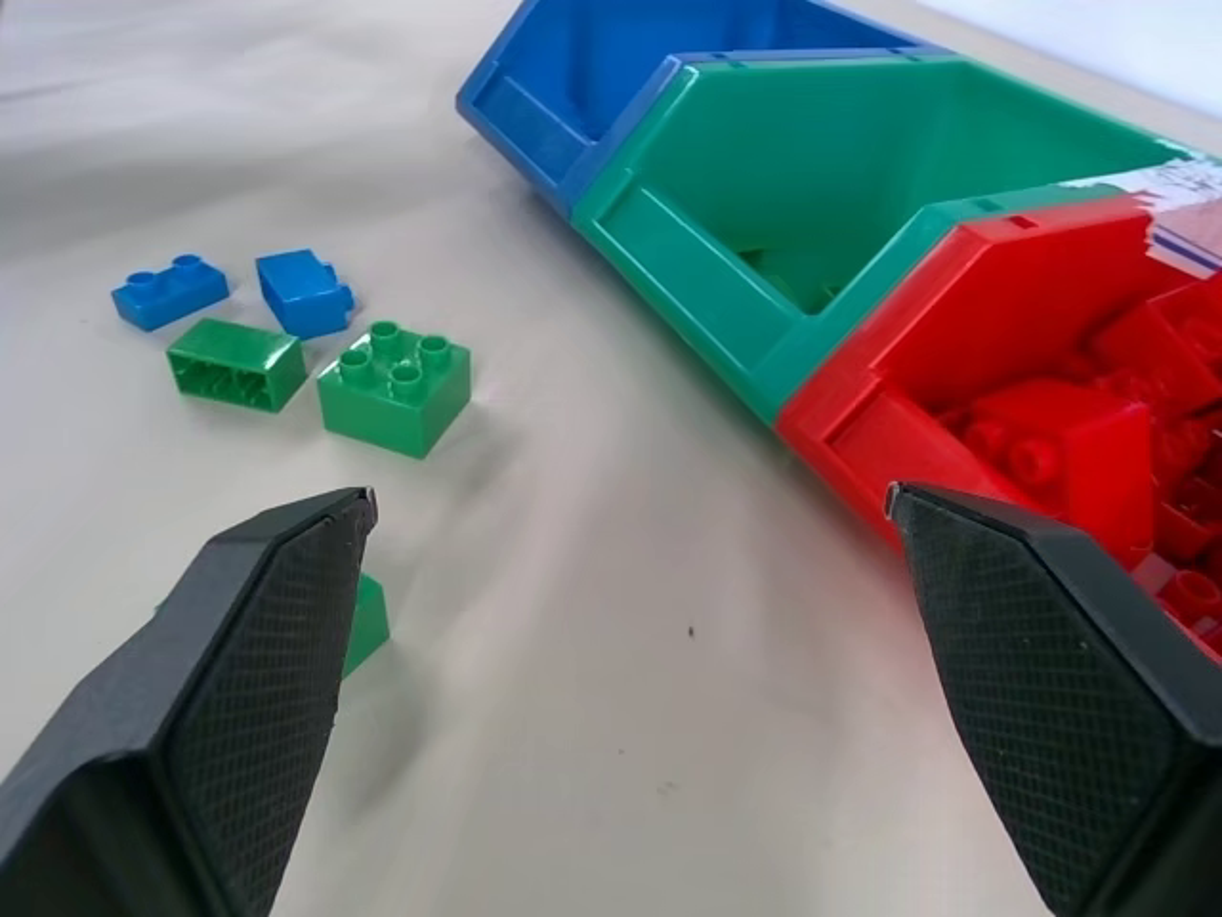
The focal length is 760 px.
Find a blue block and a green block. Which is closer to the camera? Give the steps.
Blue block: at (149, 300), depth ≈ 23.8 cm
Green block: at (392, 392), depth ≈ 20.6 cm
Compare the depths: 20.6 < 23.8
Answer: green block
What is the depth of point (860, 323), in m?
0.19
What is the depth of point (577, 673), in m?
0.16
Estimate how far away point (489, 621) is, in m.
0.17
